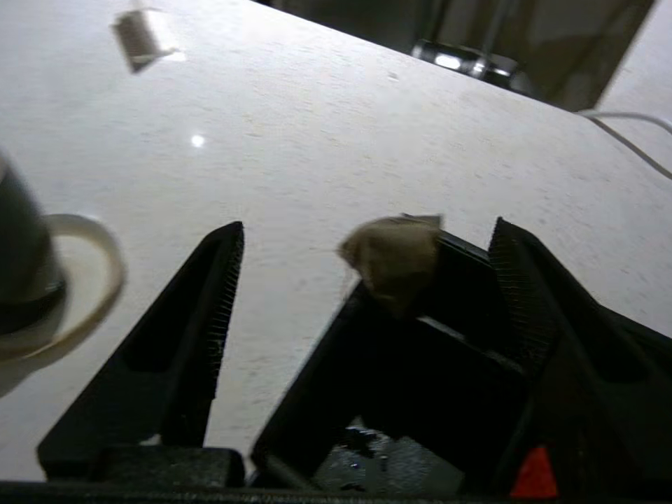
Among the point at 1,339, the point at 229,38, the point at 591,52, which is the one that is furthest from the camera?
the point at 591,52

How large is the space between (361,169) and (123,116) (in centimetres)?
22.2

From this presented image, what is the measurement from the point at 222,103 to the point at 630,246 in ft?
1.130

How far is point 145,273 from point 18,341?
0.081 m

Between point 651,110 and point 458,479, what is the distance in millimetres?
362

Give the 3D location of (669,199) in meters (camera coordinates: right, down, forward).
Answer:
(0.241, -0.038, 0.322)

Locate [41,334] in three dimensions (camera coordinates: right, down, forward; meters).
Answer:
(-0.177, 0.050, 0.266)

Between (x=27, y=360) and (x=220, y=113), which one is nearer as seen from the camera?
(x=27, y=360)

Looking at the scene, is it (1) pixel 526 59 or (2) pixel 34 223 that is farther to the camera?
(1) pixel 526 59

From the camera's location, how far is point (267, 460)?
168 millimetres

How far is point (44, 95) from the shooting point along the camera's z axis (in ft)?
1.360

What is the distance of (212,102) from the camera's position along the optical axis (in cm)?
40.8

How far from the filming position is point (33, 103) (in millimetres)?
407

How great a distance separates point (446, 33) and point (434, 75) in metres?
1.207

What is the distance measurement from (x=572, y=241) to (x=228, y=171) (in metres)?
0.254

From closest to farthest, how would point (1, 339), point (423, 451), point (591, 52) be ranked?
point (423, 451)
point (1, 339)
point (591, 52)

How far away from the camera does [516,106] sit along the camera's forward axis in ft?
1.292

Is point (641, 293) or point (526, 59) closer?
point (641, 293)

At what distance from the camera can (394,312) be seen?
190 mm

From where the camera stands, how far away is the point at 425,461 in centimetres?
21.5

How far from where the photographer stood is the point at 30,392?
0.242 m

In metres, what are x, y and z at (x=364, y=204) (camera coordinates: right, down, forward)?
(0.020, -0.035, 0.323)

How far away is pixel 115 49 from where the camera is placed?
1.525 ft
